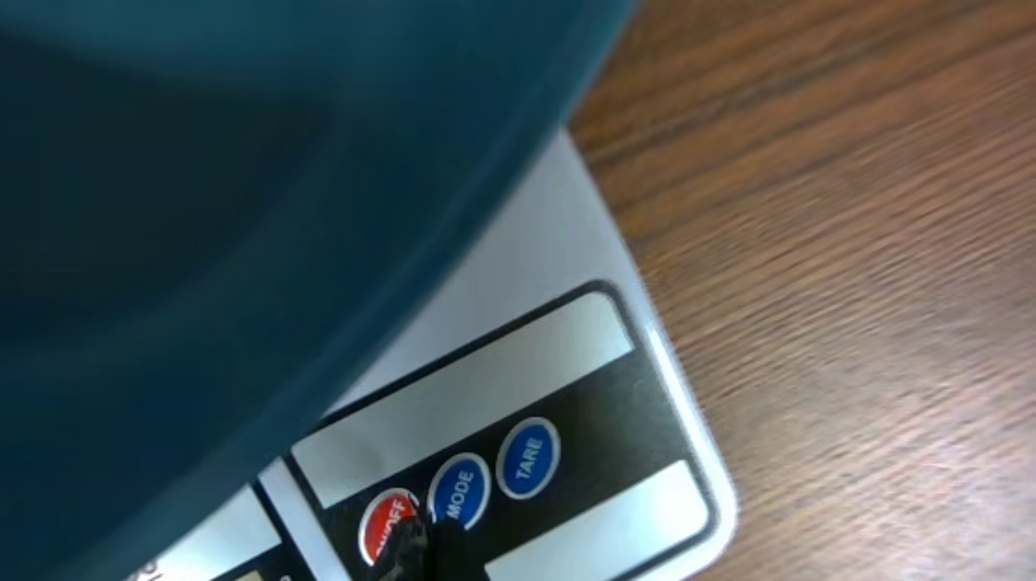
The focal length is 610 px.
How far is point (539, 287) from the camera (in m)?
0.112
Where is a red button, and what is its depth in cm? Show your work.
Location: (392, 509)
Edges: (360, 546), (408, 492)
Size in the image = √((408 - 360)² + (546 - 492)²) = 72 px
Physical size ≈ 1.3 cm
Depth = focal length × physical size / size in the image = 610 × 1.3 / 72 = 11.0 cm
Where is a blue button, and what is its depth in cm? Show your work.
Location: (528, 455)
Edges: (509, 496), (547, 421)
Size in the image = √((547 - 509)² + (496 - 421)²) = 84 px
Physical size ≈ 1.6 cm
Depth = focal length × physical size / size in the image = 610 × 1.6 / 84 = 11.6 cm
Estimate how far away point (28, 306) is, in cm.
10.3
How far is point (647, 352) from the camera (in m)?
0.114
